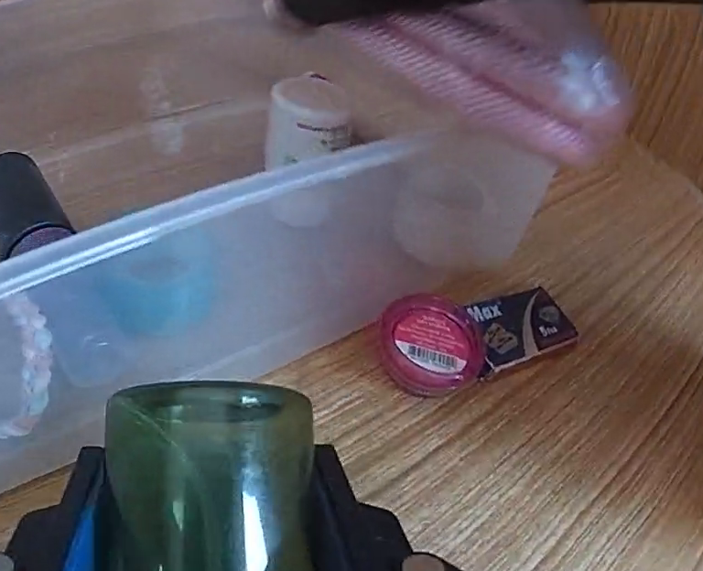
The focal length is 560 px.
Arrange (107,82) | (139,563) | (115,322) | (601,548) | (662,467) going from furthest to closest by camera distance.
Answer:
(107,82) → (662,467) → (601,548) → (115,322) → (139,563)

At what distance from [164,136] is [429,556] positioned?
0.219 metres

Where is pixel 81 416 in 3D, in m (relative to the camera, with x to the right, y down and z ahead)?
(-0.062, 0.031, 0.118)

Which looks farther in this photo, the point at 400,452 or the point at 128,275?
the point at 400,452

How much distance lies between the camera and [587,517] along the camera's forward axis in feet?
0.505

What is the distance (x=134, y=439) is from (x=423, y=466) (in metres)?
0.092

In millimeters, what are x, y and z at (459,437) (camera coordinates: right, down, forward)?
(34, 45, 165)

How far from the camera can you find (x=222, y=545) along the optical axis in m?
0.083

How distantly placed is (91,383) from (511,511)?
12.0 centimetres

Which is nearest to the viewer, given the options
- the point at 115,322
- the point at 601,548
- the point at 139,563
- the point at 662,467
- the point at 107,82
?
the point at 139,563

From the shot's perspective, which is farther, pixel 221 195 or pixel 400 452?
pixel 400 452

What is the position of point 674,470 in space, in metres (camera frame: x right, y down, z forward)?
(0.122, 0.062, 0.174)

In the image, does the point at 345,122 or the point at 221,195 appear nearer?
the point at 221,195

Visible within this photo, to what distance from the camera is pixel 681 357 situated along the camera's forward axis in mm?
218

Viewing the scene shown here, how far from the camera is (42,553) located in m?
0.070

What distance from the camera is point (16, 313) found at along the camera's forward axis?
0.081 m

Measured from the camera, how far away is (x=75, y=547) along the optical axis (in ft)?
0.243

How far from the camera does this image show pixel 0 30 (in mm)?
170

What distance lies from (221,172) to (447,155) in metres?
0.121

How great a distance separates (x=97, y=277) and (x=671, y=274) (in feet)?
0.899

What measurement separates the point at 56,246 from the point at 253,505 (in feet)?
0.178

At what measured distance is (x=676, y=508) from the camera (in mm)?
163

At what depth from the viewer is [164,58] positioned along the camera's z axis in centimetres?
23.3
